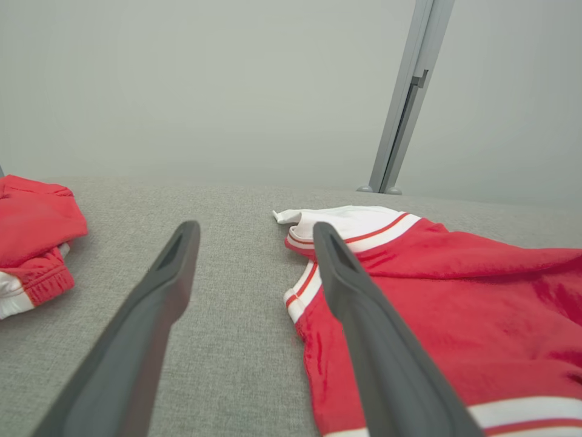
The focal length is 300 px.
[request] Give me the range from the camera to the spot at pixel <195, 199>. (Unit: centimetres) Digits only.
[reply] 35.0
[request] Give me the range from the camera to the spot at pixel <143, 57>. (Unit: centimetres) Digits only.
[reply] 55.9
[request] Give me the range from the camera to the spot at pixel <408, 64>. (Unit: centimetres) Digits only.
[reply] 58.5
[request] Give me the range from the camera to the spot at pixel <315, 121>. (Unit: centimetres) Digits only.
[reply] 63.6
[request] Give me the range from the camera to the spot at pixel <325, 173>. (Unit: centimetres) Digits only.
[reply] 70.3
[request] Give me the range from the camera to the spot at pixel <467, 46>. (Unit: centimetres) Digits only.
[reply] 57.0
